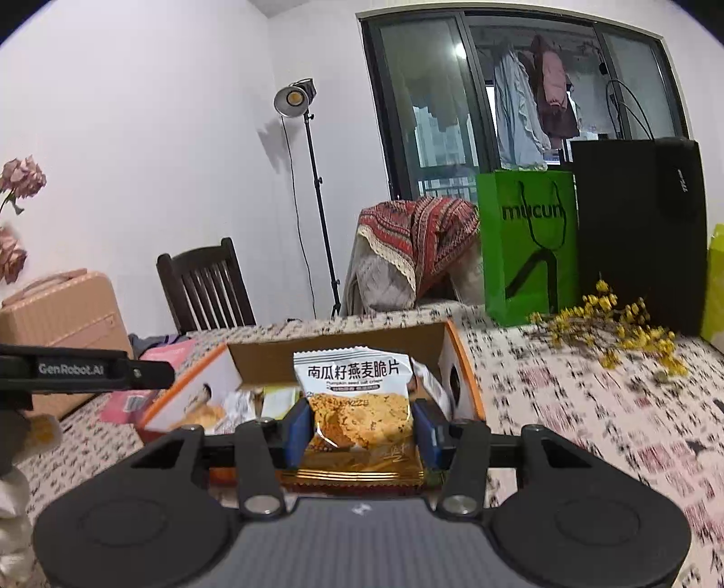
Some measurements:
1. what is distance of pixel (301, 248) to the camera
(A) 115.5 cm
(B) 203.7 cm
B
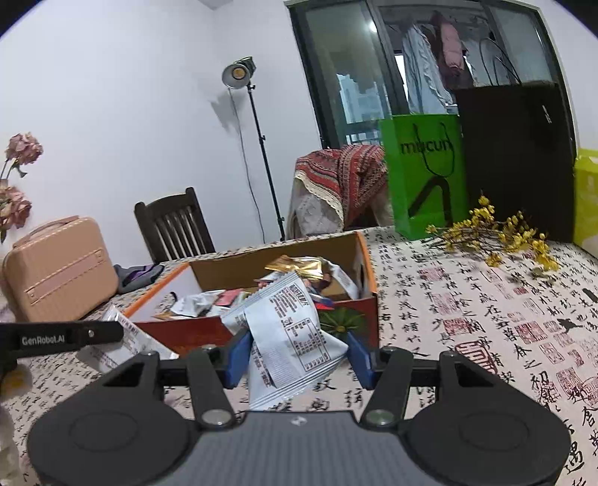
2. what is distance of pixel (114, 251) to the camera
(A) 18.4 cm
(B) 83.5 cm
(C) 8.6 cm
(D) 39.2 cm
B
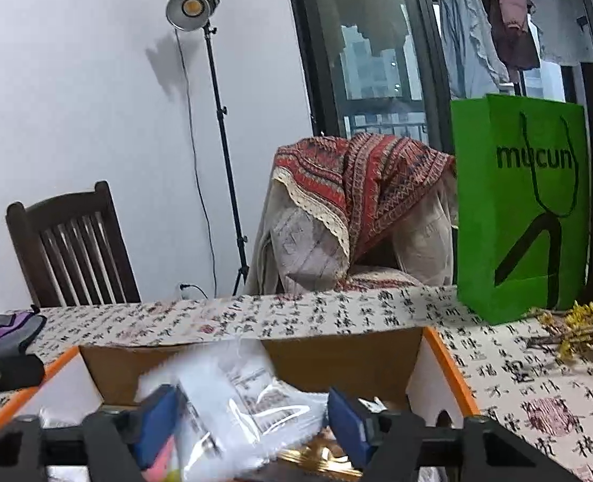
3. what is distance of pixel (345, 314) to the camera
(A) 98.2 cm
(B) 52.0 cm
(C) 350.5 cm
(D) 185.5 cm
B
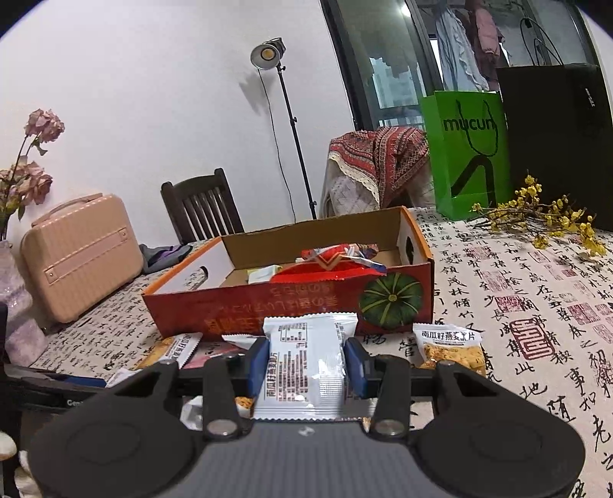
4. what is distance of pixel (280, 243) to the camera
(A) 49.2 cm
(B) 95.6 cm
A
